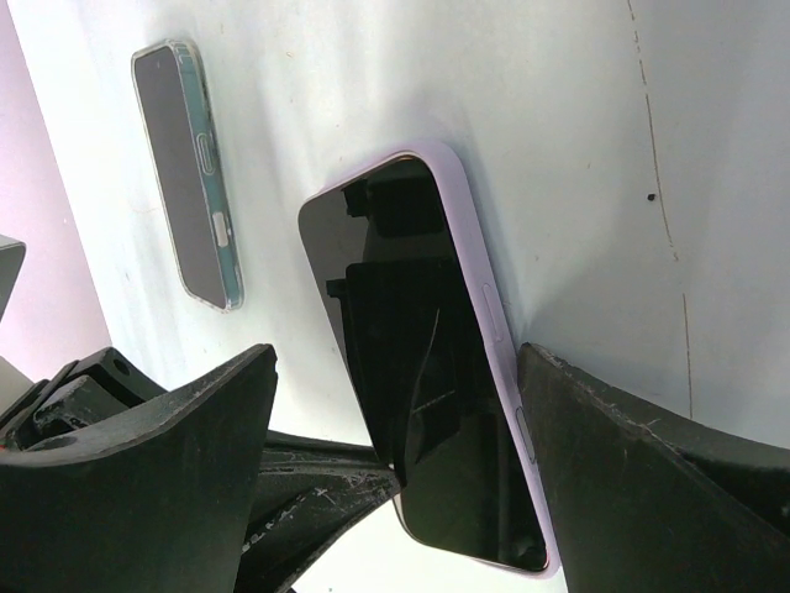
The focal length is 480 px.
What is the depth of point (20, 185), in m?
0.580
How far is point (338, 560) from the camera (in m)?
0.304
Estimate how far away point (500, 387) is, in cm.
15.0
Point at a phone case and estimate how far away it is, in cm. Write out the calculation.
Pixel: (187, 172)
Edges: (161, 44), (213, 305)
Span in pixels = √((213 − 161)² + (305 − 44)²) = 266 px
Physical span ≈ 14.6 cm
Depth = focal length × physical span ÷ span in pixels = 480 × 14.6 ÷ 266 = 26.3 cm
